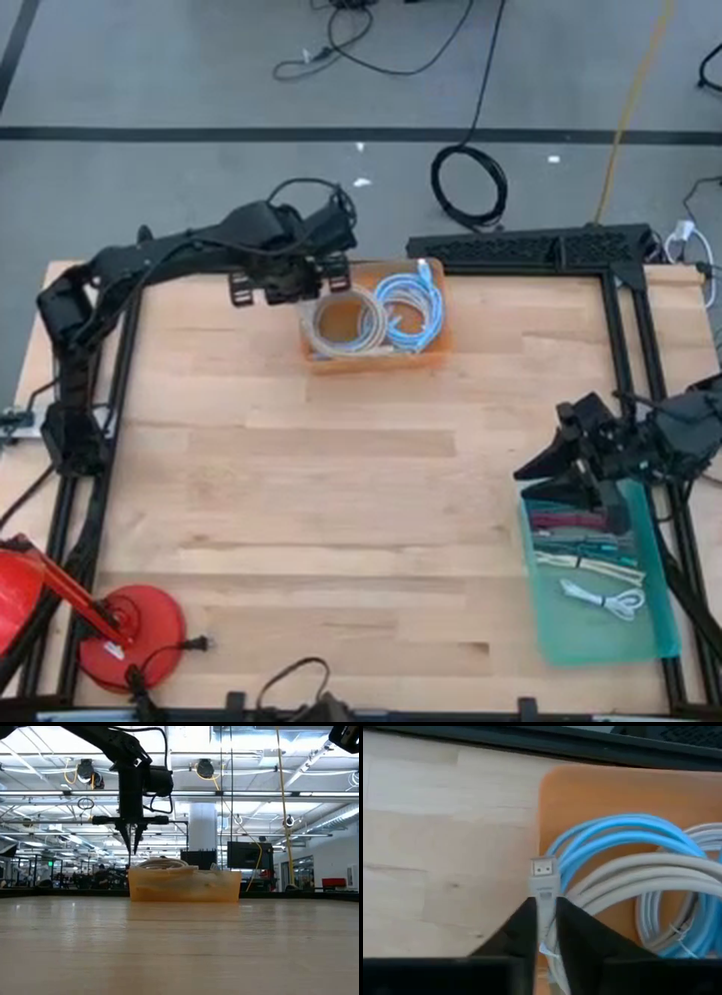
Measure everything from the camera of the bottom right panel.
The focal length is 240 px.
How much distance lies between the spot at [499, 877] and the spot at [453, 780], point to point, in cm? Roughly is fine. about 10 cm
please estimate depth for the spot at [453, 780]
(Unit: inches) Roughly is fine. about 8 in
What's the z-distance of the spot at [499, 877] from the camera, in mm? about 220 mm
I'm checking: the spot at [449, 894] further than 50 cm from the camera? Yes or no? no
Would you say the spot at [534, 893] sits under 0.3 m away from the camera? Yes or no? yes
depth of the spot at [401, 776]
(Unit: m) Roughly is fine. about 0.21 m
